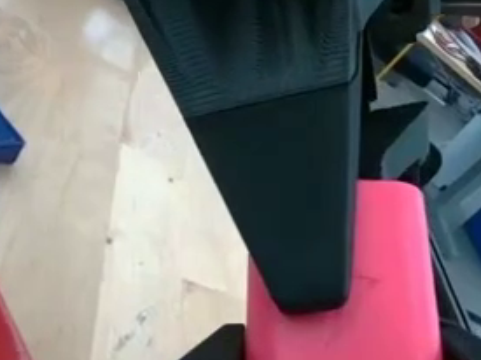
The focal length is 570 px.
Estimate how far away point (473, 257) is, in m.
3.26
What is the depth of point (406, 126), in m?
0.15
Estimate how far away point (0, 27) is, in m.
0.37
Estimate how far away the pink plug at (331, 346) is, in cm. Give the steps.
True size: about 3.0 cm
Edges: (247, 346), (439, 346)
Size in pixels = 439 - 247 = 192 px
Distance = focal length * true size / size in pixels = 570 * 3.0 / 192 = 8.9 cm
